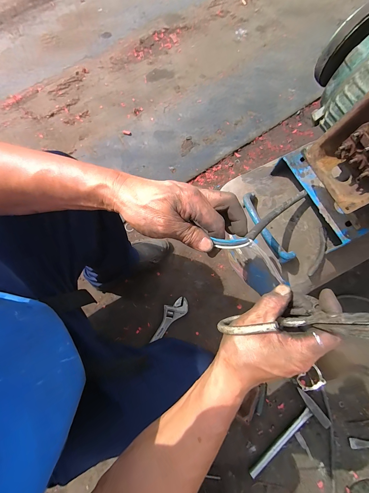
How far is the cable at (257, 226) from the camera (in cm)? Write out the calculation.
Opposite edges: (213, 243), (306, 195)
True size ~ 13.7 cm
Size in the image = sqrt((306 - 213)**2 + (243 - 195)**2) = 105 px
Focal length ~ 220 px
Distance = focal length * true size / size in the image = 220 * 13.7 / 105 = 28.7 cm
